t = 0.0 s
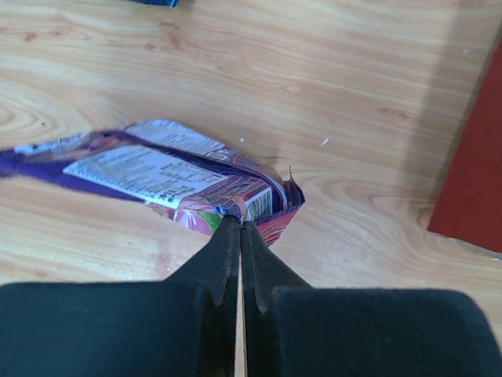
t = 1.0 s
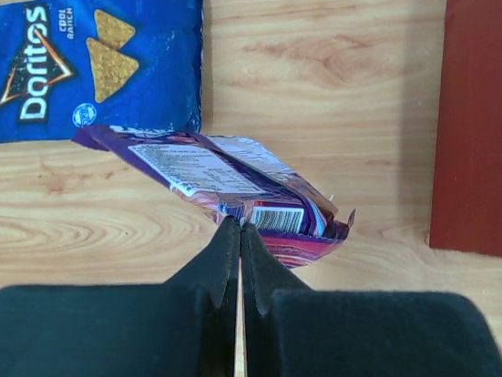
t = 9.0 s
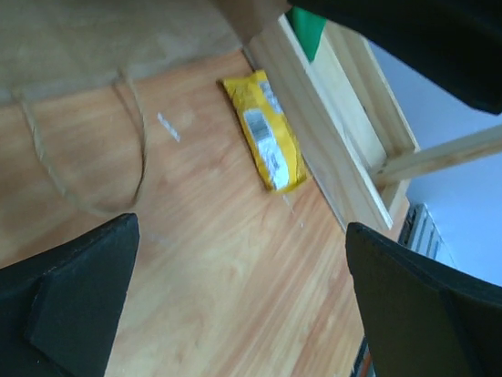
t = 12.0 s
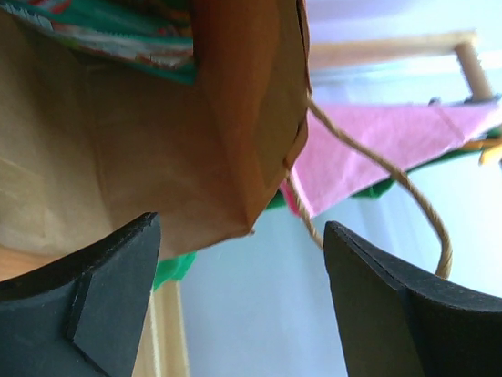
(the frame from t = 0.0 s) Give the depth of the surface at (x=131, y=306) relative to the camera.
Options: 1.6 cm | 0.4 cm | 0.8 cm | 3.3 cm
3.3 cm
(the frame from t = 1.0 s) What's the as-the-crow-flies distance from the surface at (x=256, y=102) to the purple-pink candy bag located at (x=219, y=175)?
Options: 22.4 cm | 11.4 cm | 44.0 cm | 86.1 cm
22.4 cm
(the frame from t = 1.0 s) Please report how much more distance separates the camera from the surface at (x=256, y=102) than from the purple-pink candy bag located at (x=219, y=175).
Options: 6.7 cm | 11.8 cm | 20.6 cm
20.6 cm
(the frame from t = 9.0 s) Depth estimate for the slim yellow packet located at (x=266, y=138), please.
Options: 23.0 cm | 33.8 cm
33.8 cm
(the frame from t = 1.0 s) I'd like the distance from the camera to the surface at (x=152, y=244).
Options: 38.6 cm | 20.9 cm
38.6 cm
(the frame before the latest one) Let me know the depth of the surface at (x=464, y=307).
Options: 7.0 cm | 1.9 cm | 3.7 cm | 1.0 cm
7.0 cm
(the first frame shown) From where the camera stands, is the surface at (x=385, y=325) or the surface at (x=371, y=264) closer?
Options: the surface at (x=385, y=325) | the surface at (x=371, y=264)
the surface at (x=385, y=325)
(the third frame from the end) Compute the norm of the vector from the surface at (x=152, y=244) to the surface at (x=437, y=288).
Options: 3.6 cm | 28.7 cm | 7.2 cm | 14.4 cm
28.7 cm
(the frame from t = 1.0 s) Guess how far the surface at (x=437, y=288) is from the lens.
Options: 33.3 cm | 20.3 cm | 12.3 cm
33.3 cm
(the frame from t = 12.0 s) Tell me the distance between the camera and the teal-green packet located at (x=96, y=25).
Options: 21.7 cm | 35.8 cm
21.7 cm
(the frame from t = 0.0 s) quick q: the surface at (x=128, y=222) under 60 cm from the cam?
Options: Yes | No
Yes
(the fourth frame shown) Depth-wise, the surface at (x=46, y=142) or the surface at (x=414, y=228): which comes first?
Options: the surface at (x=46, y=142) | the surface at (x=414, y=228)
the surface at (x=46, y=142)
